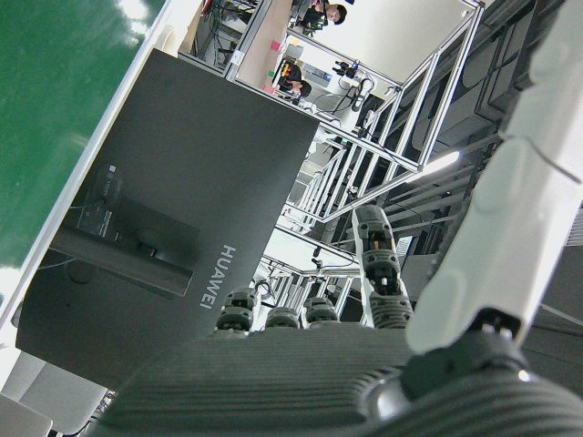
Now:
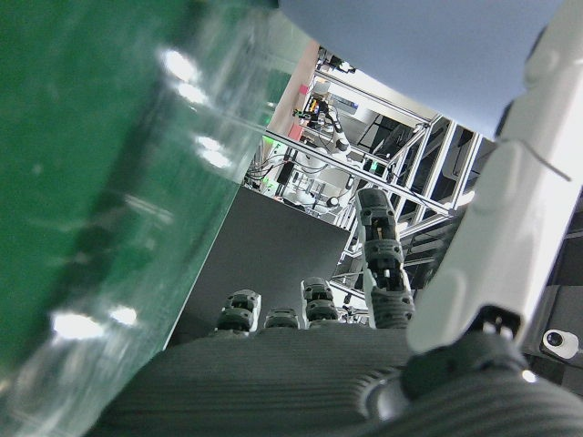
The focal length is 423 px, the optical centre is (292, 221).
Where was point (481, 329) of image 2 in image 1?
on the gripper
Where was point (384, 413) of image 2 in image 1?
moved
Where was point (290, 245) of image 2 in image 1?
[257, 133]
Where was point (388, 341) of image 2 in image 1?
on the gripper
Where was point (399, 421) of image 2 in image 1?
on the gripper
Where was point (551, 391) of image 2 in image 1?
on the gripper
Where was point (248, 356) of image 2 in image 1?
on the gripper
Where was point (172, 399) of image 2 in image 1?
on the gripper
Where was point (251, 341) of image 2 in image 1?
on the gripper
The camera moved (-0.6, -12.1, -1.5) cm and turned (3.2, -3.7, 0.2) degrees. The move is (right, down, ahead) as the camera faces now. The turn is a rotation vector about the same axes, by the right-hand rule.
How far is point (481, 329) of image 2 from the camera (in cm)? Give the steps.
In image 1: it moves with the camera, so can't triangulate
Estimated depth ≈ 7.4 cm
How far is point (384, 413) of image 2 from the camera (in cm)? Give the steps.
In image 1: it moved, so can't triangulate
Estimated depth ≈ 7.8 cm
